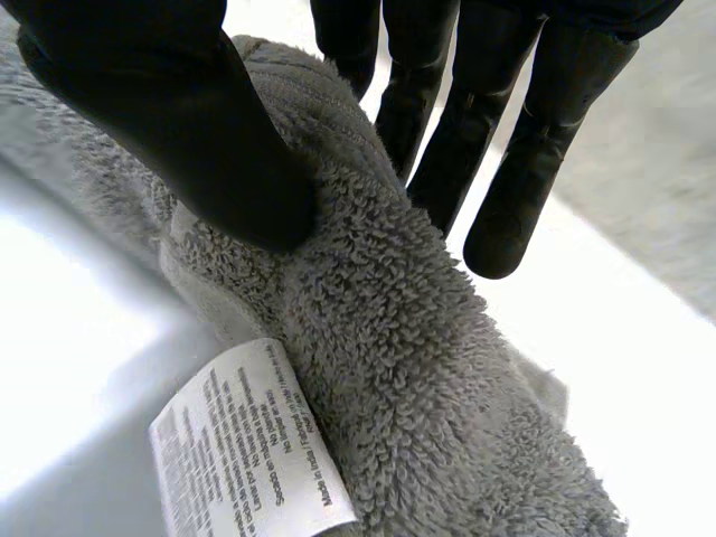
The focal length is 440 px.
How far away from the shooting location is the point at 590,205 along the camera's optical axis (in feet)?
2.041

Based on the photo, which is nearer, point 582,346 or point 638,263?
point 582,346

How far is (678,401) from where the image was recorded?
44.2 cm

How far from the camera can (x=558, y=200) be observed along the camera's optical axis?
2.066 feet

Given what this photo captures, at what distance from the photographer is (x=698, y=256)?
0.574 meters

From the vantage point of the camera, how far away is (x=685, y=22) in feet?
1.668

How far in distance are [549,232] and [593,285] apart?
3.29 inches

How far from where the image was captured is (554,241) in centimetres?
54.3

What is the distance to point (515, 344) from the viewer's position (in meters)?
0.399

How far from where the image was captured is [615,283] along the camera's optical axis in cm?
54.3

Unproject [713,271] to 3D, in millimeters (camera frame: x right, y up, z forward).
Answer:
(470, -8, 571)

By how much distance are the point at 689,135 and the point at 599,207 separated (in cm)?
13.1

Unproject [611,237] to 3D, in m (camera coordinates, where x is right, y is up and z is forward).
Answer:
(0.364, 0.038, 0.619)

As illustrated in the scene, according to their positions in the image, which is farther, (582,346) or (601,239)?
(601,239)

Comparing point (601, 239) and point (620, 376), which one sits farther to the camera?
point (601, 239)

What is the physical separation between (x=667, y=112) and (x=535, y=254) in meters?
0.258

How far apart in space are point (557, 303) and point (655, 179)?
262 mm
